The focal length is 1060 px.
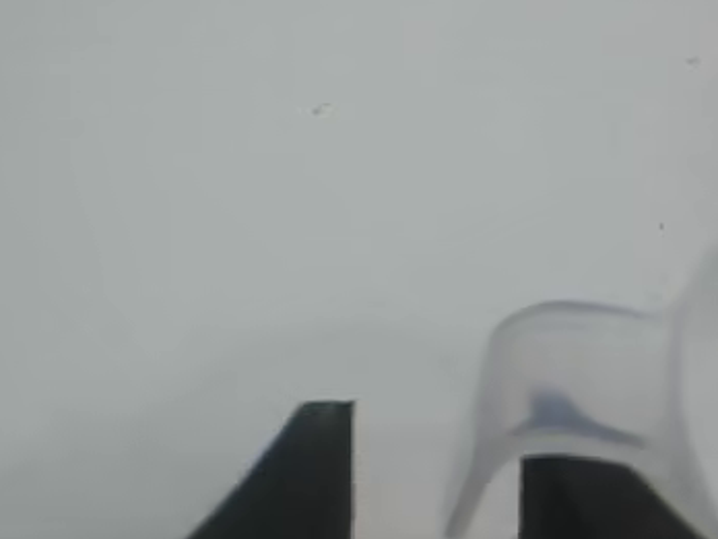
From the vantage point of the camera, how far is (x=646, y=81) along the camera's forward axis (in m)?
0.269

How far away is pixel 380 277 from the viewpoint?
9.34 inches

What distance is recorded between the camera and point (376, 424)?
212mm

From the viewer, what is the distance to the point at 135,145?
0.279 m

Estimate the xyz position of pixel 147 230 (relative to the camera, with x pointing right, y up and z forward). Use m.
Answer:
(-0.050, 0.009, 0.257)

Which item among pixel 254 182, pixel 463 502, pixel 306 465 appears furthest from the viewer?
pixel 254 182

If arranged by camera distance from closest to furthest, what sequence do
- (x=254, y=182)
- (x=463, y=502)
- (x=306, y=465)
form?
(x=306, y=465) → (x=463, y=502) → (x=254, y=182)

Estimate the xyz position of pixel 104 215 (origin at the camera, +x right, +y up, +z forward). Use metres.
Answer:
(-0.061, 0.013, 0.263)

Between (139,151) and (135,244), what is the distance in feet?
0.109

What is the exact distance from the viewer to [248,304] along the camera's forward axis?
0.238m

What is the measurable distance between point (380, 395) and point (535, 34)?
0.123 m

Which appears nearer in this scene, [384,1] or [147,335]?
[147,335]

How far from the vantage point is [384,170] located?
26.0 cm

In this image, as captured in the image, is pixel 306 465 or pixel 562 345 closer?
pixel 306 465

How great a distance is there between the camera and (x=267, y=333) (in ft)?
0.759

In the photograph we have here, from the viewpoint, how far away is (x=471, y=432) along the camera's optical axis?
0.680 ft

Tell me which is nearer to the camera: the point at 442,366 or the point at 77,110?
the point at 442,366

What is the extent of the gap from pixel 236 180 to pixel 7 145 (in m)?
0.065

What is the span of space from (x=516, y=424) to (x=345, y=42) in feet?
0.440

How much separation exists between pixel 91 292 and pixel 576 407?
112mm

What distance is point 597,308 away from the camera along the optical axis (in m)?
0.223

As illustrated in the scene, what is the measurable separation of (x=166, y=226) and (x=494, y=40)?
0.103m

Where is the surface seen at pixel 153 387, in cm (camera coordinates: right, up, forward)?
(-4.2, -2.4, 22.6)
